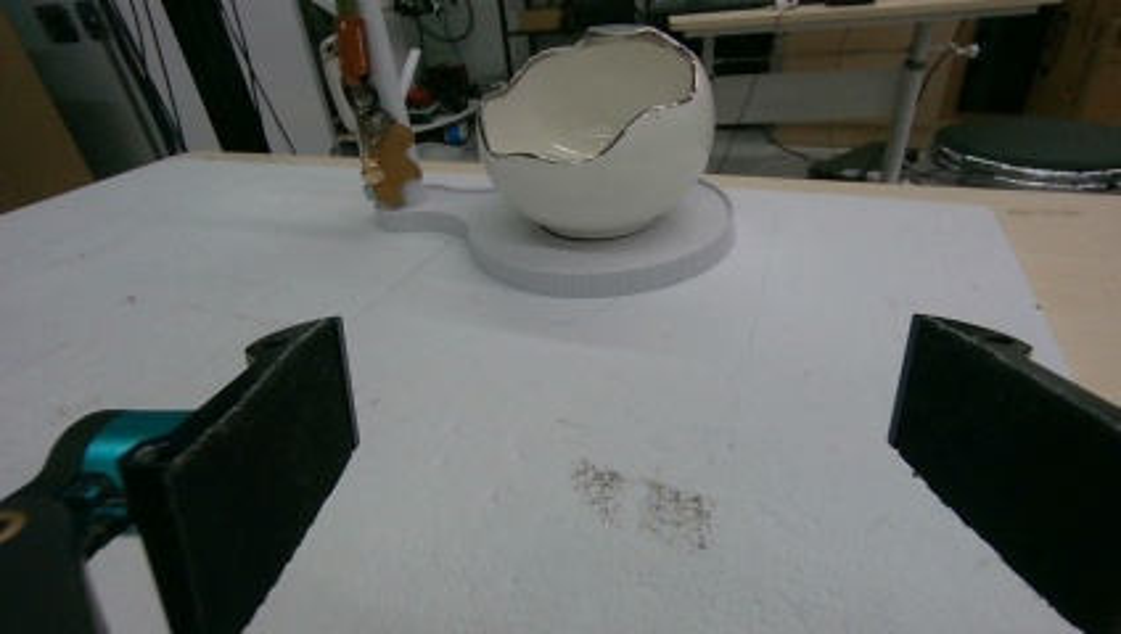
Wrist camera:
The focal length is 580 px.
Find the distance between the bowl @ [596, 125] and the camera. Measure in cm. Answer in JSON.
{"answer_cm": 38.0}
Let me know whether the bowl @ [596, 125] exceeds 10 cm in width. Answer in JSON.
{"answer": true}
